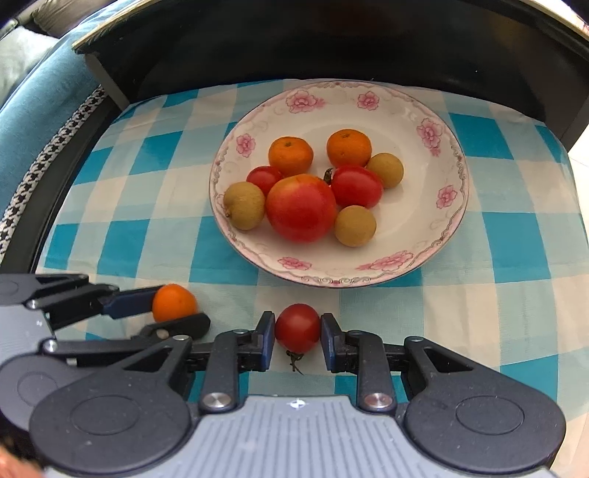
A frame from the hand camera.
Choose which is wider in reality, the plate at (434, 121) or the big red apple.
the plate
Look at the dark raised surround: is the plate at (434, 121) to its left or its right in the photo?
right
Considering the location of the big red apple at (301, 208), what displacement along the camera's left/right, up/down and forward/back would the little red tomato at (297, 327) need to reach it? No need to be exact.
right 2 millimeters, up 62 millimeters and forward 23 millimeters
In comparison to the dark raised surround, how is the little red tomato at (297, 327) placed relative to the camera: closer or farther?
closer
To get the plate at (434, 121) onto the little red tomato at (297, 327), is the required image direction down or up?
down
